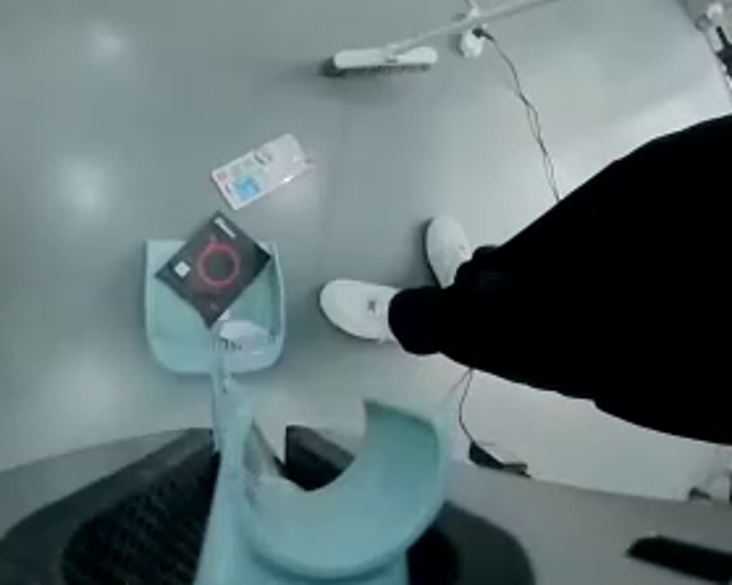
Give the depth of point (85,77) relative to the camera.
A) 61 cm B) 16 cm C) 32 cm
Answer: A)
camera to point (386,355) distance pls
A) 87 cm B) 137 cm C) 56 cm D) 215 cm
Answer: A)
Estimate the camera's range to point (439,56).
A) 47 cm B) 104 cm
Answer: B)
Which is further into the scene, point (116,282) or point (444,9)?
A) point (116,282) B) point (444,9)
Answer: B)
